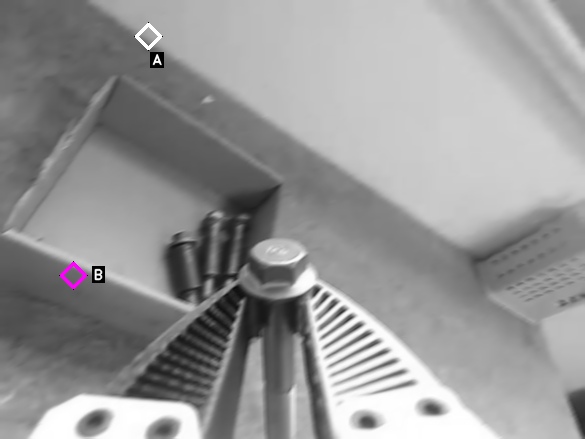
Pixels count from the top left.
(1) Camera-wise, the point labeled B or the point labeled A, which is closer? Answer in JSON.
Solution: {"result": "point labeled B"}
